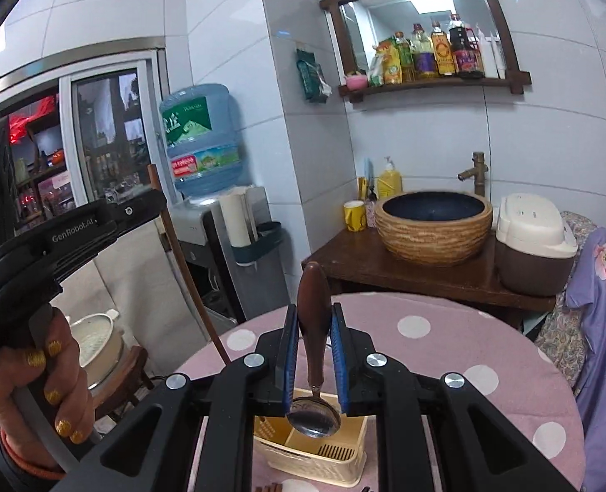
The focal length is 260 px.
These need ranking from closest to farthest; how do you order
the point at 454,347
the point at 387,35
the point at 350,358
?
the point at 350,358 < the point at 454,347 < the point at 387,35

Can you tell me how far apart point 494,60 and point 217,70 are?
101.2 cm

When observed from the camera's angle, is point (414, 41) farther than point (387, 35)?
No

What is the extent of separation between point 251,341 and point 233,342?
0.144 ft

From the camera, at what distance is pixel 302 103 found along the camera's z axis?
778 millimetres

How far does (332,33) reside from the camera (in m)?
0.83

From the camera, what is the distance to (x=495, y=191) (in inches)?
29.51

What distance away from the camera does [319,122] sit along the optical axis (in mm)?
859

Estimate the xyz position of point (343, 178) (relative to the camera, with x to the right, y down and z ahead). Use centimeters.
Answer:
(16.6, -27.9, 102.1)

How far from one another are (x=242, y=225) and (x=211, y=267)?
0.653ft

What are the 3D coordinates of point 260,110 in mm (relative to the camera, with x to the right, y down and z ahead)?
(-149, -455, 772)

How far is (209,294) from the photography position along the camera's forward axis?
1068 millimetres

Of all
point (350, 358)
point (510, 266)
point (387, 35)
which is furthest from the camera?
point (387, 35)

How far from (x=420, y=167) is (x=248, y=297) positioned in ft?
2.72

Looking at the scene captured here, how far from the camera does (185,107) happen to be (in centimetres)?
66.0

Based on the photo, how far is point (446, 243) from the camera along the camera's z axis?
0.57 meters

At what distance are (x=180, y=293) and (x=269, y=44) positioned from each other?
1026 mm

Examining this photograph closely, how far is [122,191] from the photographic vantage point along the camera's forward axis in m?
0.87

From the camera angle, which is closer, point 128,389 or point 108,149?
point 128,389

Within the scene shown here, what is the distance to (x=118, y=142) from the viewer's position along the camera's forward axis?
81.5 centimetres

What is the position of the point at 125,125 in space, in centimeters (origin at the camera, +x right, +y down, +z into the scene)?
(-76.9, -51.3, 81.8)

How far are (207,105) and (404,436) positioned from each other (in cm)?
87.6

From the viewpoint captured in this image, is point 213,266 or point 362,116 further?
point 362,116
